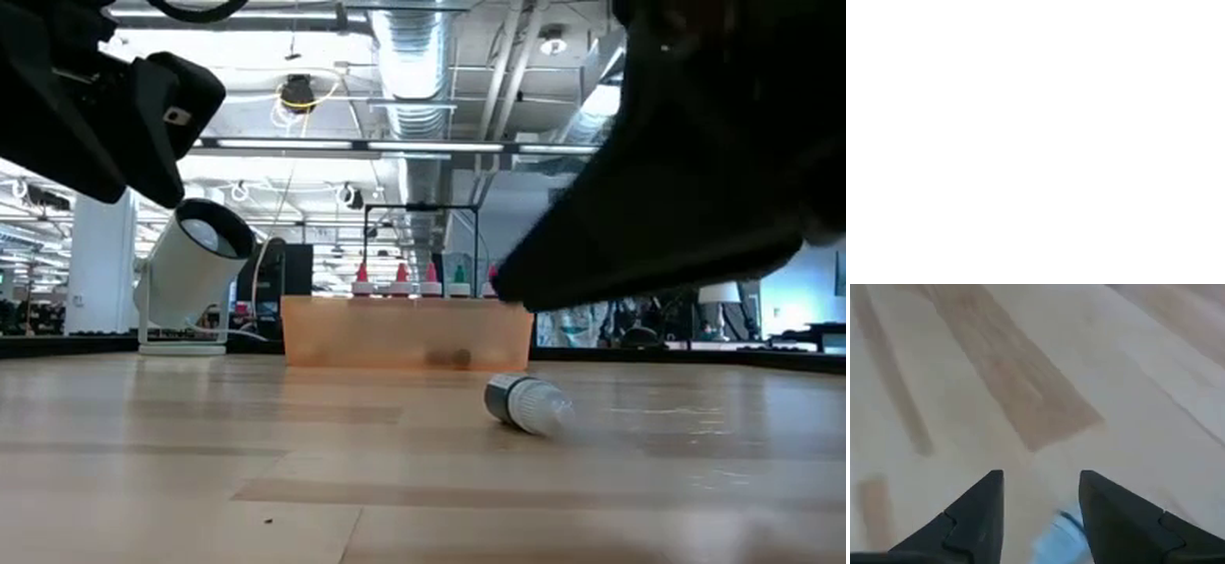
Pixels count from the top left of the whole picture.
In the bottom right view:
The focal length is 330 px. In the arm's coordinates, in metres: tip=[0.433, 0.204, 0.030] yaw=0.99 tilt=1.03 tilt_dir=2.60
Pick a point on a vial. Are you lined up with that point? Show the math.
Vial: at (1055, 542)
Going straight down, the gripper lands at: (1041, 533)
Offset right in the image ~ 0.005 m
Offset up in the image ~ -0.010 m
Image right, in the arm's axes = (cos(yaw), sin(yaw)) = (cos(0.99), sin(0.99)) = (0.549, 0.836)
Image up, in the arm's axes = (-sin(yaw), cos(yaw)) = (-0.836, 0.549)
Move = offset right * image right + offset up * image up = 0.005 * (0.549, 0.836) + (-0.010) * (-0.836, 0.549) = (0.011, -0.001) m
New position = tip + move = (0.433, 0.204) + (0.011, -0.001) = (0.444, 0.203) m
Length of the move = sqrt(0.011**2 + (-0.001)**2) = 0.011 m
Lined up (within 0.02 m)? 0.011 < 0.02, so yes
